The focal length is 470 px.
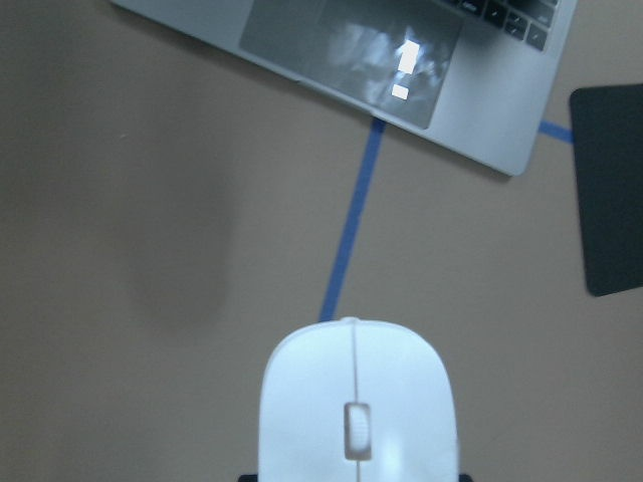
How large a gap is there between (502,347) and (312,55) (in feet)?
0.830

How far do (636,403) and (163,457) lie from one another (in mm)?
378

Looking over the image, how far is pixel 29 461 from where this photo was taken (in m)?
0.272

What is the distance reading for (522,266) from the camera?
35.8cm

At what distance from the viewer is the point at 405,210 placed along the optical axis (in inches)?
13.03

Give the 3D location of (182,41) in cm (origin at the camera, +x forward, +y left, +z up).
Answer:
(28.6, 8.5, 12.4)

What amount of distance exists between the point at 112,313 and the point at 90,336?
1.8 centimetres

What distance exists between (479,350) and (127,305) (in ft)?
0.818

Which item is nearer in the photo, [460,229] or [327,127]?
[327,127]

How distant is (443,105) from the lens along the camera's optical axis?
33.0cm

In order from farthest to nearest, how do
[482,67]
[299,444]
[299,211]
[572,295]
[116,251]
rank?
[572,295], [482,67], [299,211], [116,251], [299,444]

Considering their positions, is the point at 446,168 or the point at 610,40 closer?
the point at 446,168

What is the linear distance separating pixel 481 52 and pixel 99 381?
338mm

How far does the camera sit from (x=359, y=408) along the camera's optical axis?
0.383 feet

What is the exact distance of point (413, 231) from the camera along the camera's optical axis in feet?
1.093

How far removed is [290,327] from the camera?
310 millimetres

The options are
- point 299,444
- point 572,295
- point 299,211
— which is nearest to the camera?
point 299,444

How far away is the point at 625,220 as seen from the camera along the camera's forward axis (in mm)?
381

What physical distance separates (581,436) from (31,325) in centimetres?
40.8

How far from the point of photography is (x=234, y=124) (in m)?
0.296

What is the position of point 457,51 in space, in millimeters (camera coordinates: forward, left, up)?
(332, -97, 136)

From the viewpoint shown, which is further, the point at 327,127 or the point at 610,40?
the point at 610,40

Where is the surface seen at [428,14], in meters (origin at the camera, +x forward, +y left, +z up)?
(0.325, -0.075, 0.159)
